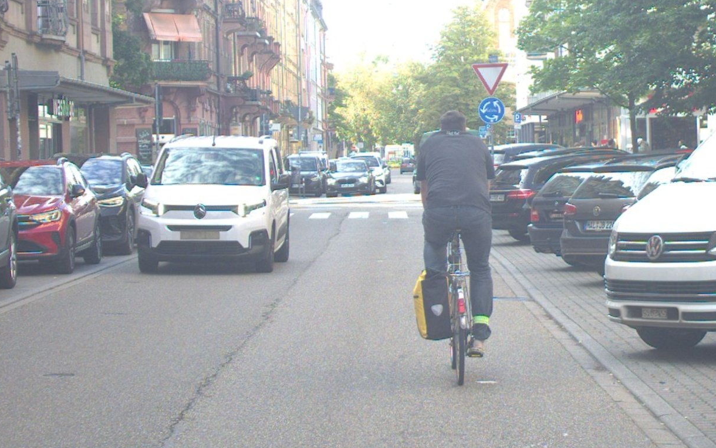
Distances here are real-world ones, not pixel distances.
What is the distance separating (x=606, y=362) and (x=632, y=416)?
3.36m

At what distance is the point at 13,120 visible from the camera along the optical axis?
1625 inches

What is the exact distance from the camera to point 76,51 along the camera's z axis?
48640 millimetres

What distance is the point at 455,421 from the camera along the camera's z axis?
38.3ft

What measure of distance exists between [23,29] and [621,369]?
94.9ft

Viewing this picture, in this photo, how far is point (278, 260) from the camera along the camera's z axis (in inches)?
1047

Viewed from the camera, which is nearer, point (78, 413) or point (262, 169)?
point (78, 413)

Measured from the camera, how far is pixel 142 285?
2397 centimetres

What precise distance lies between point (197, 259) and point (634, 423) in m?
15.5

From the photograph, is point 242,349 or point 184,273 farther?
point 184,273

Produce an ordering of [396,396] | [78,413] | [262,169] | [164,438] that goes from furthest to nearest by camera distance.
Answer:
[262,169] → [396,396] → [78,413] → [164,438]

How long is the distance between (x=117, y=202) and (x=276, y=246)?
5.60m

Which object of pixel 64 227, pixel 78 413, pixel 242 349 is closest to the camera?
pixel 78 413

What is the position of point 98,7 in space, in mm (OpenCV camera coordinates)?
(-6701, -5548, 52134)

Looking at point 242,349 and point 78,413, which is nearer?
point 78,413

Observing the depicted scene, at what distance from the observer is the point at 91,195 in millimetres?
27021

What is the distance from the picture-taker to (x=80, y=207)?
85.1 ft

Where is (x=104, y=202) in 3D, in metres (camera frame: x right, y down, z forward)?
(-3.52, -0.30, 27.96)

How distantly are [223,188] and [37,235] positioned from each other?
8.49ft

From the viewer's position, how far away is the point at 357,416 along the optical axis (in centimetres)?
1192

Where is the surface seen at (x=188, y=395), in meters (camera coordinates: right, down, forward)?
(-1.09, 1.10, 13.06)

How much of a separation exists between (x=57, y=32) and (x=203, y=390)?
116 ft

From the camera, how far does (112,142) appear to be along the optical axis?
52.9 m
